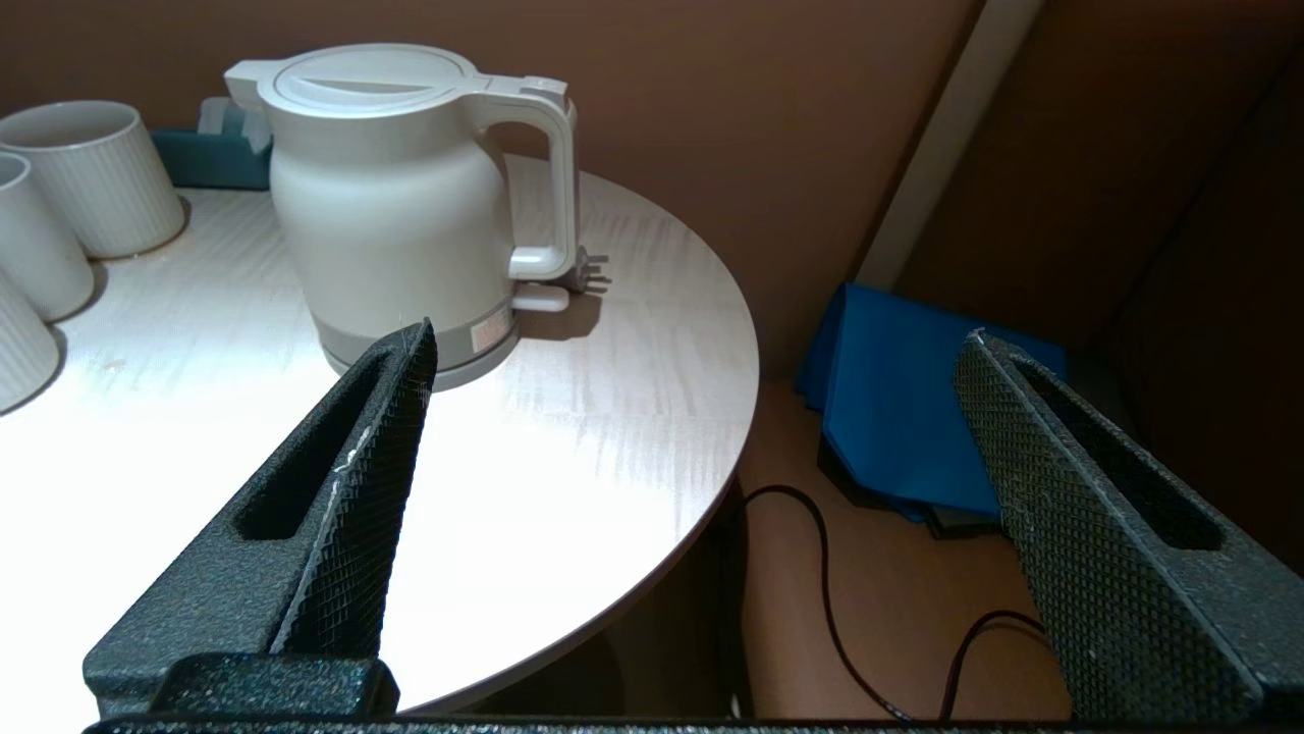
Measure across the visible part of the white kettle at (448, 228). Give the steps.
Real size ≈ 19.5 cm
Opposite edges: (381, 43), (497, 364)
Size in the image = √((497 - 381)² + (364 - 43)²) = 341 px
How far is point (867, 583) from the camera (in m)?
0.658
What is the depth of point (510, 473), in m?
0.350
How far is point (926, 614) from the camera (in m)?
0.638
